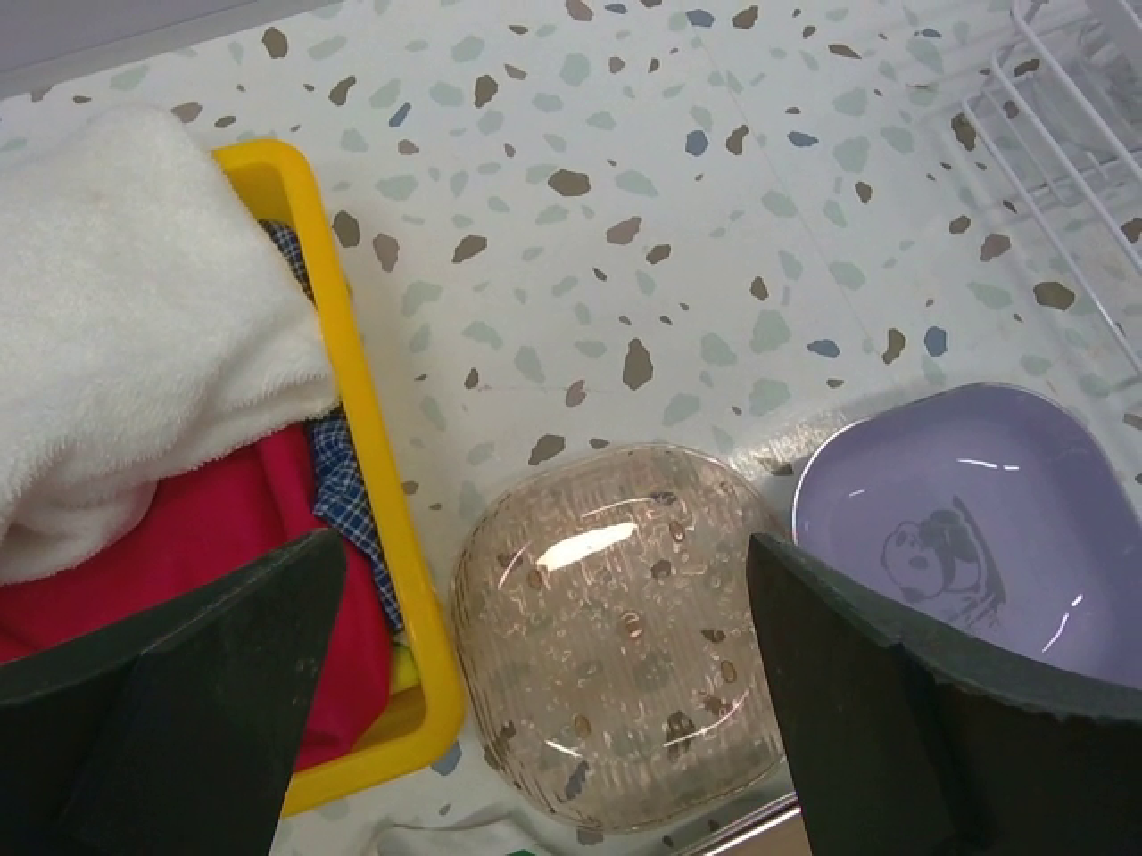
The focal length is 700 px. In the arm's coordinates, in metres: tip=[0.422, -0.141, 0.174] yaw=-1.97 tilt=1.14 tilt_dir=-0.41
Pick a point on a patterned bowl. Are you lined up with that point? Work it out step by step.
Patterned bowl: pixel (609, 646)
Spot straight below the gripper: (550, 596)
Offset right in the image ≈ 0.025 m
Offset up in the image ≈ -0.021 m
Image right, in the arm's axes = (cos(yaw), sin(yaw)) = (cos(-1.97), sin(-1.97)) = (-0.389, -0.921)
Image up, in the arm's axes = (-sin(yaw), cos(yaw)) = (0.921, -0.389)
Move = offset right × image right + offset up × image up = 0.025 × (-0.389, -0.921) + (-0.021) × (0.921, -0.389) = (-0.029, -0.015) m
Target = tip + move = (0.422, -0.141) + (-0.029, -0.015) = (0.393, -0.156) m
Distance to move = √((-0.029)² + (-0.015)²) = 0.033 m
Lined up (within 0.02 m)? 0.033 ≥ 0.02, so no
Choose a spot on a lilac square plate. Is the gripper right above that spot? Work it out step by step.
Lilac square plate: pixel (969, 500)
Spot straight below the gripper: (550, 596)
Offset right in the image ≈ 0.191 m
Offset up in the image ≈ 0.043 m
Image right, in the arm's axes = (cos(yaw), sin(yaw)) = (cos(-1.97), sin(-1.97)) = (-0.389, -0.921)
Image up, in the arm's axes = (-sin(yaw), cos(yaw)) = (0.921, -0.389)
Move = offset right × image right + offset up × image up = 0.191 × (-0.389, -0.921) + 0.043 × (0.921, -0.389) = (-0.035, -0.193) m
Target = tip + move = (0.422, -0.141) + (-0.035, -0.193) = (0.387, -0.334) m
Distance to move = √((-0.035)² + (-0.193)²) = 0.196 m
Lined up (within 0.02 m)? 0.196 ≥ 0.02, so no
